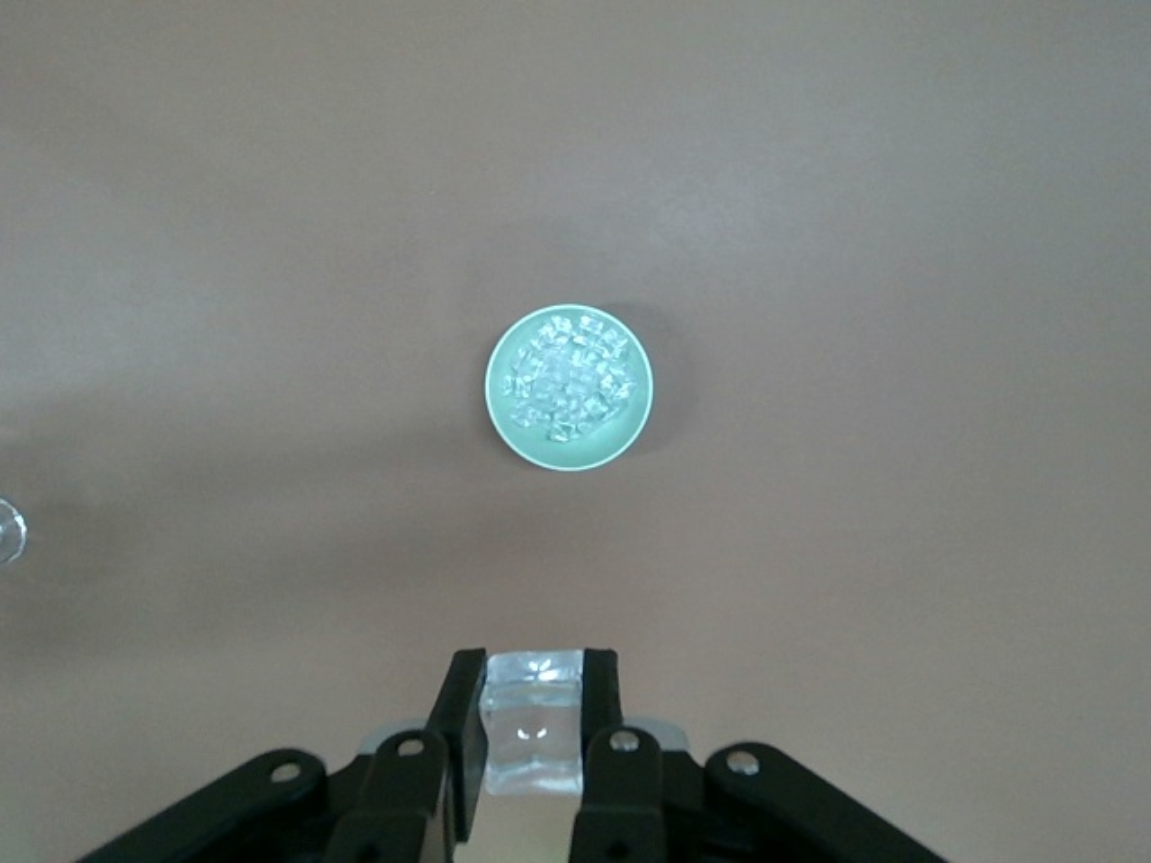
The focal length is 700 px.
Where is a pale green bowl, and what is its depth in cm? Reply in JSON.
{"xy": [605, 444], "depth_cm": 58.6}
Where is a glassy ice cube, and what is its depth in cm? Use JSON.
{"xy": [529, 702], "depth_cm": 14.0}
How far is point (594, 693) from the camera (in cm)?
13.6
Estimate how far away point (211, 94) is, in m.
0.573
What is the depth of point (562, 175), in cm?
57.9
